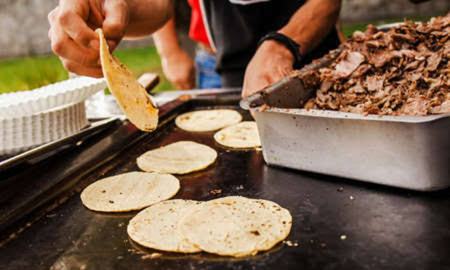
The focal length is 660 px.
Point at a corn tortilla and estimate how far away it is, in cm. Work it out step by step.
Location: (236, 225)
Endpoints: (179, 228), (291, 224)
Apparent span = √((291 − 179)² + (228 − 224)²) = 112 px
Actual span ≈ 14.0 cm
Distance = focal length × actual span ÷ apparent span = 660 × 14.0 ÷ 112 = 82.5 cm
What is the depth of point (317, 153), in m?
0.897
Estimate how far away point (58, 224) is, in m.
0.861
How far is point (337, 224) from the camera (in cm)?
81.1
